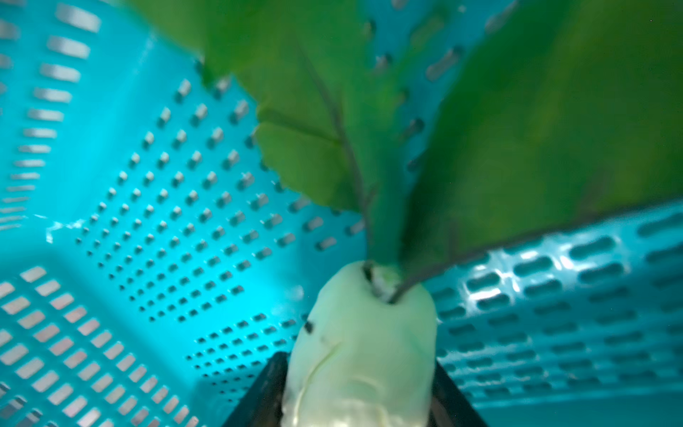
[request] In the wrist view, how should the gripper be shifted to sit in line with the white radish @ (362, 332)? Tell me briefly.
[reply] It needs 5 millimeters right and 33 millimeters up.
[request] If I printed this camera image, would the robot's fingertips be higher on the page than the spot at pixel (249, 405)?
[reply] Yes.
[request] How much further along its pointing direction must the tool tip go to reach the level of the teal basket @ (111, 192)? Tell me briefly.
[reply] 59 millimeters or so.
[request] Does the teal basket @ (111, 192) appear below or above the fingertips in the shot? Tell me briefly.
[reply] In the shot, the teal basket @ (111, 192) is above the fingertips.
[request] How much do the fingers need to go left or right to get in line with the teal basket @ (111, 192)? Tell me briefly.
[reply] Maybe 122 millimeters left.
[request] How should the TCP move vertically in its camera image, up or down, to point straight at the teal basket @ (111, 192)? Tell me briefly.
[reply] Shift up.
